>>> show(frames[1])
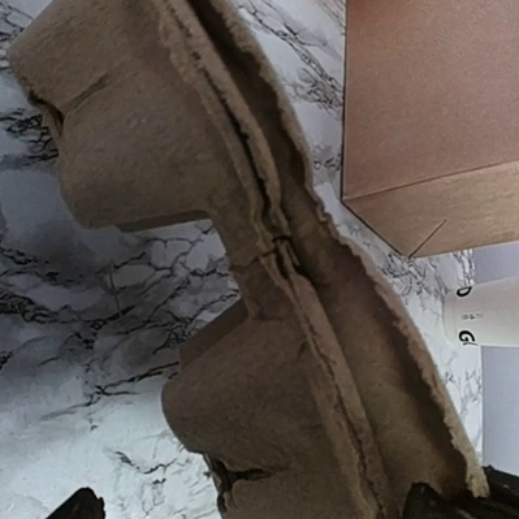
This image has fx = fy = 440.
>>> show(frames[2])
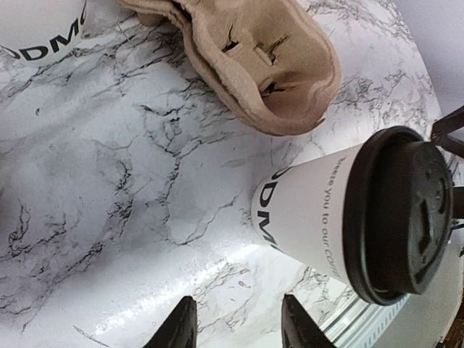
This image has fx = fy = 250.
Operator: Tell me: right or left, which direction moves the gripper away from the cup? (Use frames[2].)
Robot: Left
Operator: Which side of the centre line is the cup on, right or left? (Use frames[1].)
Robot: Right
